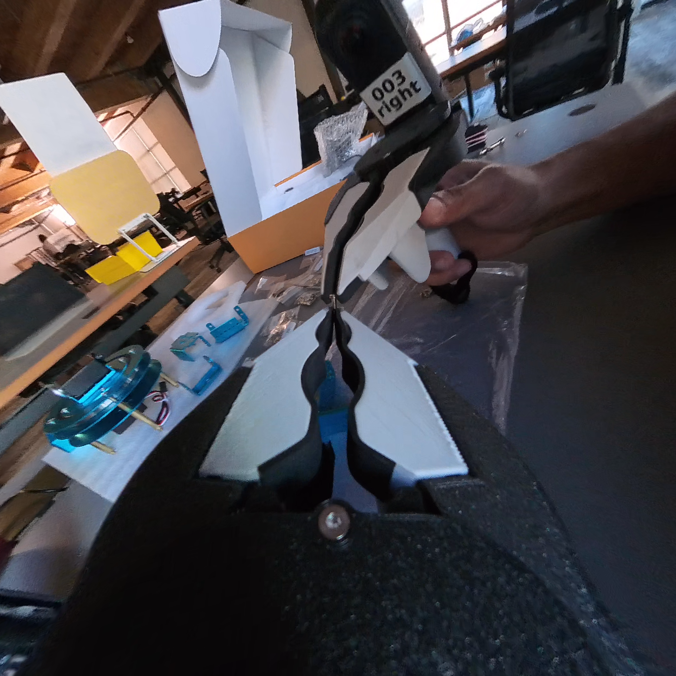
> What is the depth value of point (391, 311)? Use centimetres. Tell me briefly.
About 30.9 centimeters from the camera.
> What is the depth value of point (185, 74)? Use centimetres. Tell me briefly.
About 37.9 centimeters from the camera.
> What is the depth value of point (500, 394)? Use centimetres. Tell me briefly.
About 19.5 centimeters from the camera.
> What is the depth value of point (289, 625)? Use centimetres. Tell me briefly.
About 4.0 centimeters from the camera.
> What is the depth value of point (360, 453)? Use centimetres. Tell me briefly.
About 7.1 centimeters from the camera.
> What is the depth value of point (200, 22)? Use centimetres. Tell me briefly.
About 34.1 centimeters from the camera.
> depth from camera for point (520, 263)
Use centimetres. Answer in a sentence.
I'd say 27.4 centimeters.
